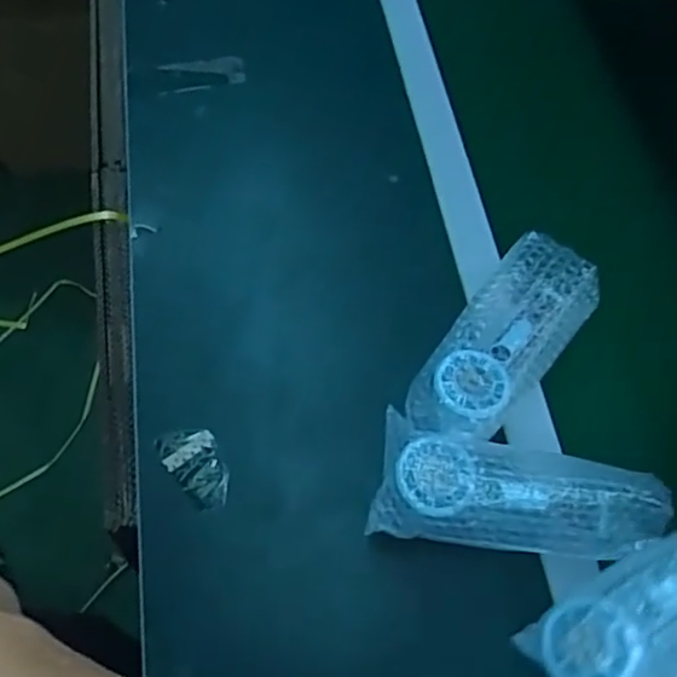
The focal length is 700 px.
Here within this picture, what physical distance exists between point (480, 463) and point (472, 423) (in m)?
0.030

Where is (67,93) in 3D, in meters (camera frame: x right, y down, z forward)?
(-0.538, -0.485, 1.386)

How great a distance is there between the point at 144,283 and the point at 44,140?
958 millimetres

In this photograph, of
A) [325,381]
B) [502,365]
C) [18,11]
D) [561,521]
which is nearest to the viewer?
[561,521]

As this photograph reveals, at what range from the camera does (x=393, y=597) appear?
518 millimetres

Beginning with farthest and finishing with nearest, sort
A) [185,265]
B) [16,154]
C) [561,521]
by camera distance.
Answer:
[16,154] → [185,265] → [561,521]

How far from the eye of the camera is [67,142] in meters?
1.445

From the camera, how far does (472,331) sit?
1.783 ft

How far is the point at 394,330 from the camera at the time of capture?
60.3 centimetres

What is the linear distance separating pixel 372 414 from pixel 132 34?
55.6 centimetres

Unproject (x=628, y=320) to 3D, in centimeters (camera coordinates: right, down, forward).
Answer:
(50.3, -3.0, 121.5)

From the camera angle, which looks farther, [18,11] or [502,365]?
[18,11]

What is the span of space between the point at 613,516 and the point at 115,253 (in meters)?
0.503

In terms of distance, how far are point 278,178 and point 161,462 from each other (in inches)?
12.72

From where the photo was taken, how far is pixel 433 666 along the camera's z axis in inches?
19.49

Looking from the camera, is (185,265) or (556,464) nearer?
(556,464)

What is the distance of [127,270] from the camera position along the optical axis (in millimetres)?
680

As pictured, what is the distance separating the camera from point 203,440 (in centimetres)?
56.9

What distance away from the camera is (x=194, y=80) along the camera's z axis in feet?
2.513

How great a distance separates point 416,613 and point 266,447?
0.176 m

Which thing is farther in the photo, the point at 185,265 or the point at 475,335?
the point at 185,265

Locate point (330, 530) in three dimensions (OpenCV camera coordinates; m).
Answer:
(-0.006, 0.148, 0.540)

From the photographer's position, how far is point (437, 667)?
0.494 meters
